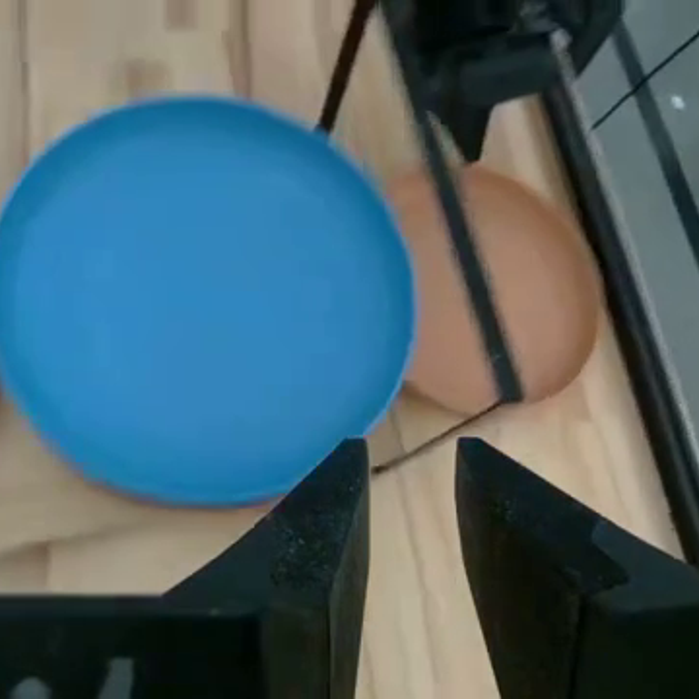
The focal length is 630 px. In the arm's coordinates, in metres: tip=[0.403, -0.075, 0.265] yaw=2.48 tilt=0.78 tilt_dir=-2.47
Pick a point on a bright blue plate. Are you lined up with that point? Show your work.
Bright blue plate: pixel (199, 301)
Spot straight below the gripper: (266, 564)
Error right in the image ~ -0.048 m
Error up in the image ~ 0.116 m
Image right, in the arm's axes = (cos(yaw), sin(yaw)) = (cos(2.48), sin(2.48)) = (-0.789, 0.614)
Image up, in the arm's axes = (-sin(yaw), cos(yaw)) = (-0.614, -0.789)
Move = error right * image right + error up * image up = -0.048 * (-0.789, 0.614) + 0.116 * (-0.614, -0.789) = (-0.033, -0.121) m
Goal = tip + move = (0.403, -0.075) + (-0.033, -0.121) = (0.370, -0.196) m
Length of the move = sqrt((-0.033)**2 + (-0.121)**2) = 0.125 m
Lined up (within 0.02 m)? 0.125 >= 0.02, so no
